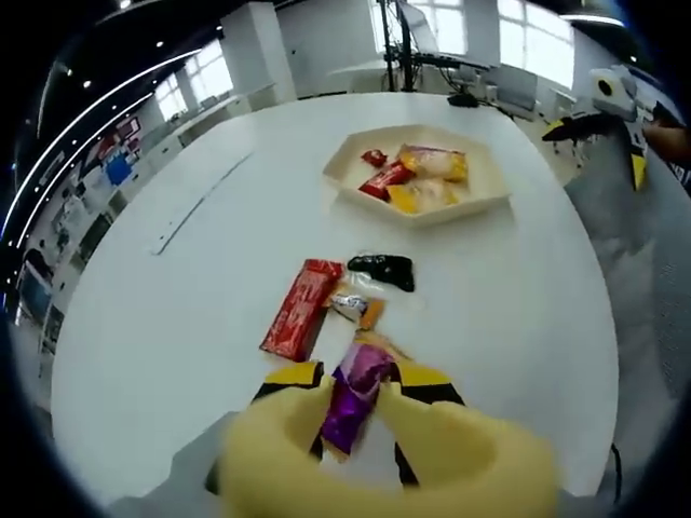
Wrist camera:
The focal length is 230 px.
How broad is the red packet near (292,337)?
(a) 30.0 centimeters
(b) 6.6 centimeters
(c) 3.1 centimeters
(d) 14.1 centimeters
-> c
Which is nearer in depth, the red packet near (292,337) or the purple snack packet near (365,366)?
(a) the purple snack packet
(b) the red packet
-> a
